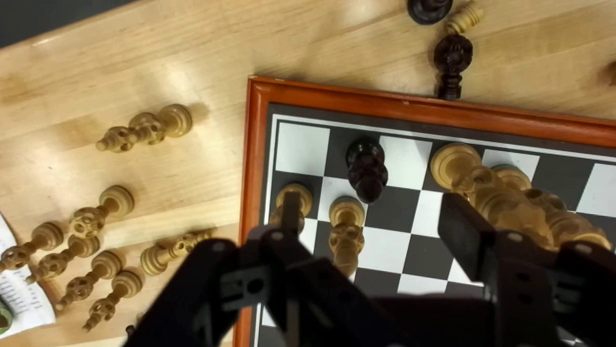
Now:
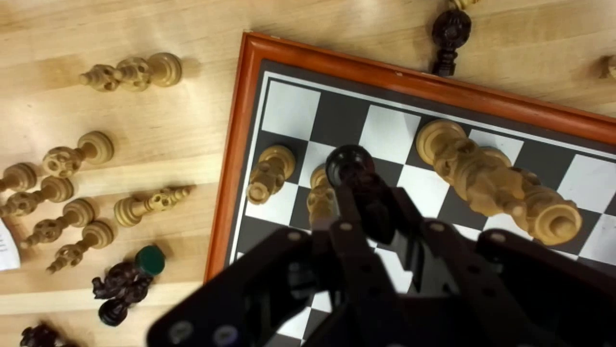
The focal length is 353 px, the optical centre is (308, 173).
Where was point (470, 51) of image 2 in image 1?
[474, 71]
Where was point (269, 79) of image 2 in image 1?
[278, 121]
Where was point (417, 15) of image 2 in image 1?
[417, 42]
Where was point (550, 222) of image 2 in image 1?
hidden
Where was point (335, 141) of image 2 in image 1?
[348, 175]
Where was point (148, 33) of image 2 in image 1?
[156, 87]
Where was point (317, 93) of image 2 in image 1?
[327, 130]
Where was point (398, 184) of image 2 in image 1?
[417, 210]
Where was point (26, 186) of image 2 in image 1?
[54, 244]
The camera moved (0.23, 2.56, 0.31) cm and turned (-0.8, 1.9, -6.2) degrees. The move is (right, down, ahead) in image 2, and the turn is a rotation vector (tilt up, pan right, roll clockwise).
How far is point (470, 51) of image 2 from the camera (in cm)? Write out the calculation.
Match in image 1: (474, 71)
Lens distortion: small
With the camera's turn undone = (474, 71) rotated by (0.8, -1.9, 6.2) degrees = (471, 85)
Parallax in y = 85 − 51 = 34 px
Pixels from centre = 85 − 173 = -88 px
Depth = (focal length × move down − pixels from centre × move ahead) / parallax = (353 × 2.56 − (-88) × 0.31) / 34 = (903.68 − (-27.28)) / 34 = 930.96 / 34 = 27.4 cm
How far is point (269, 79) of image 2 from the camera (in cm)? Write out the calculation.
Match in image 1: (278, 121)
Lens distortion: small
With the camera's turn undone = (278, 121) rotated by (0.8, -1.9, 6.2) degrees = (272, 112)
Parallax in y = 112 − 79 = 33 px
Pixels from centre = 112 − 173 = -61 px
Depth = (focal length × move down − pixels from centre × move ahead) / parallax = (353 × 2.56 − (-61) × 0.31) / 33 = (903.68 − (-18.91)) / 33 = 922.59 / 33 = 28.0 cm
